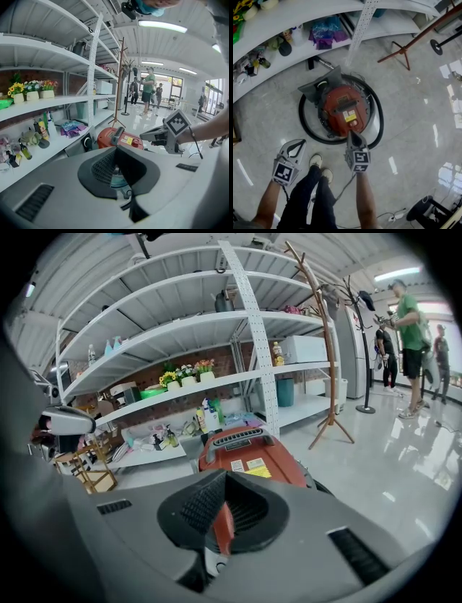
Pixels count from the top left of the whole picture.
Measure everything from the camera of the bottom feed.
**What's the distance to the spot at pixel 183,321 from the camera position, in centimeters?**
51

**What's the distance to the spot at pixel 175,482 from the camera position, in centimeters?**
7

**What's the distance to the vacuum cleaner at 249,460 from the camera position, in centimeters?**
21

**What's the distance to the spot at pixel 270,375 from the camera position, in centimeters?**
71

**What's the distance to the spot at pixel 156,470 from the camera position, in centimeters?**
85

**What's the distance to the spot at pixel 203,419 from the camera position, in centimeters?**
94

